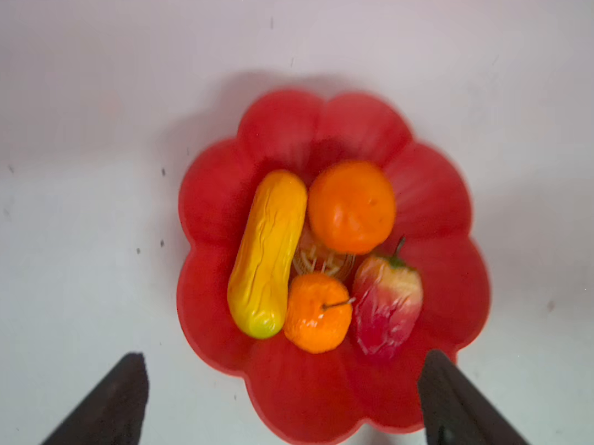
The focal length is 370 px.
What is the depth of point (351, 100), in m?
0.334
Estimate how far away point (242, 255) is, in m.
0.275
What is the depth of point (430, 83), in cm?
42.3
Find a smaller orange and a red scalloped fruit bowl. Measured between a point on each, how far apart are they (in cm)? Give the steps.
Smaller orange: at (320, 300), depth ≈ 27.5 cm
Red scalloped fruit bowl: at (316, 396), depth ≈ 26.0 cm
Difference in the image plane ≈ 5.9 cm
Depth difference = 27.5 - 26.0 = 1.5 cm
Distance = sqrt(difference in the image plane^2 + depth difference^2) = sqrt(5.9^2 + 1.5^2) = 6.1 cm
